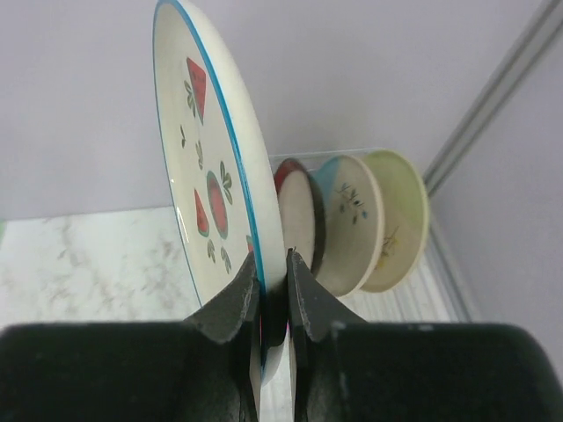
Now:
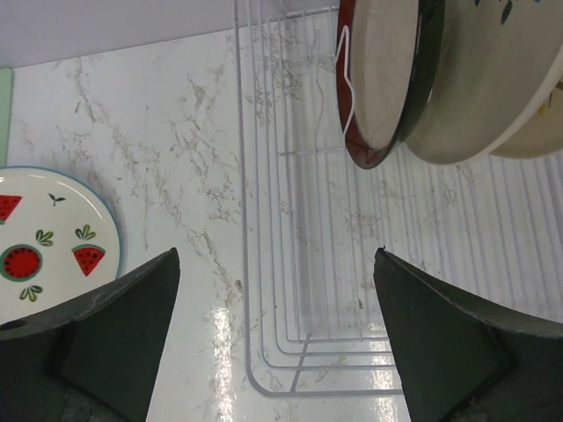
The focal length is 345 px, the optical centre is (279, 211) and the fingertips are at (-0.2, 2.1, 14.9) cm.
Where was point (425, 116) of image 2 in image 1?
[323, 267]
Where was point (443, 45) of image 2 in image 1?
[327, 229]
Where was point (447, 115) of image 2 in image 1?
[335, 269]
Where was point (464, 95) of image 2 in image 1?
[342, 259]
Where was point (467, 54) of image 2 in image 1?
[340, 236]
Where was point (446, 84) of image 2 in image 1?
[333, 251]
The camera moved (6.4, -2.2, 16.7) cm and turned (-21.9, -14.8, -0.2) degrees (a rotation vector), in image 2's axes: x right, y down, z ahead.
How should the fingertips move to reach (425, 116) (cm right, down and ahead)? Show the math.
Same point in image 1: (323, 267)
Lens distortion: small, but the shift is too small to rely on once the turn is undone
Depth ≈ 31.9 cm
Right of the camera ≈ 13.6 cm
Down from the camera ≈ -8.9 cm
From the fingertips = (right, down, depth) - fingertips = (13.6, -8.9, 31.9) - (-0.2, 2.1, 14.9) = (13.8, -11.0, 17.0) cm
Would the fingertips close on that exact spot? no
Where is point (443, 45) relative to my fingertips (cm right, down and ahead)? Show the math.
Same point in image 1: (327, 229)
Lens distortion: small
Without the rotation = (327, 229) rotated by (21.9, 14.8, 0.2) degrees = (431, 88)
Disparity in y = 88 - 45 = 43 px
Pixels from centre = 88 - 211 = -123 px
Depth = (focal length × move down - pixels from centre × move ahead) / disparity = (345 × (-2.2) - (-123) × 16.7) / 43 = (-759 - (-2054.1)) / 43 = 1295.1 / 43 = 30.1 cm
Right of the camera ≈ 14.4 cm
Down from the camera ≈ -14.7 cm
From the fingertips = (right, down, depth) - fingertips = (14.4, -14.7, 30.1) - (-0.2, 2.1, 14.9) = (14.6, -16.8, 15.2) cm
Would the fingertips close on that exact spot? no
